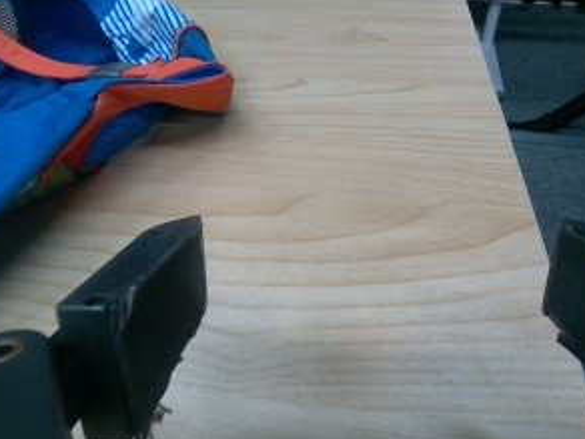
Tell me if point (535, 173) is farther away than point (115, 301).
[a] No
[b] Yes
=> [b] Yes
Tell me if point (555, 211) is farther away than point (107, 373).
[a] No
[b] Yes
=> [b] Yes
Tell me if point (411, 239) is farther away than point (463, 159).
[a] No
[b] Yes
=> [a] No
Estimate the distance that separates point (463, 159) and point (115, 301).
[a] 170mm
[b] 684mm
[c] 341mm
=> [a] 170mm
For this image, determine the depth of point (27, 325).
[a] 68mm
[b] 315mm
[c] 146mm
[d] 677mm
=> [c] 146mm
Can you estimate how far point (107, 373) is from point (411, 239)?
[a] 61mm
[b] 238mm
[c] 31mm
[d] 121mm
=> [d] 121mm
